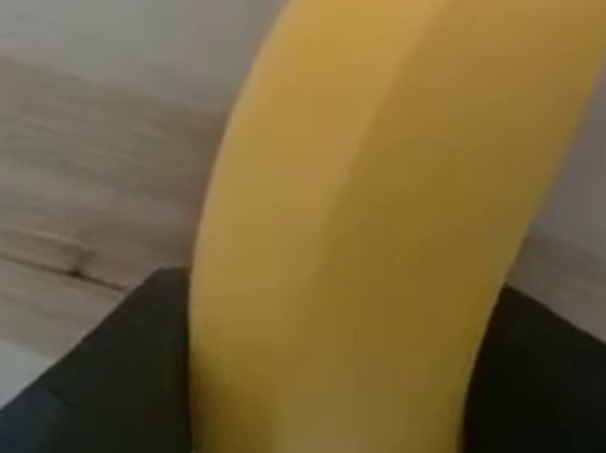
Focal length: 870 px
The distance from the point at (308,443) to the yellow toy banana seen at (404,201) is 0.025 metres.
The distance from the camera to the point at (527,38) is 0.078 metres.
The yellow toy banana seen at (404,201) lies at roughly 0.079 metres from the camera.
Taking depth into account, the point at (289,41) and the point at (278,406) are 0.034 metres apart.
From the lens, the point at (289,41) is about 0.079 metres away.
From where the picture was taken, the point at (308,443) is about 0.084 metres away.
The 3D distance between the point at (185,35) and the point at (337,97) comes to 0.033 metres.
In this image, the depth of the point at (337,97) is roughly 0.076 metres.
